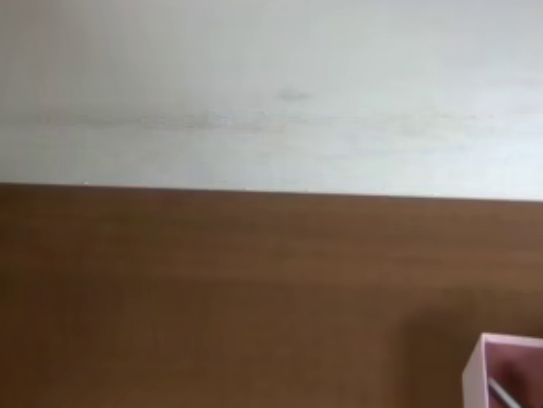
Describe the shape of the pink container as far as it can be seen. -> Box-like with straight sides
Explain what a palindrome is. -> A palindrome is a word or phrase that reads the same forwards and backwards.
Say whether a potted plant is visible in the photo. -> No, there isn't one.
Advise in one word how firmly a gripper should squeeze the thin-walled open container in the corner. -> Gently
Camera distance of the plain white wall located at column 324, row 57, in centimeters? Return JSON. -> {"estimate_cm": 69.8}
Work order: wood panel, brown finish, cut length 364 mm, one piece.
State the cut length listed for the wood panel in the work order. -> The listed cut length is 364 mm.
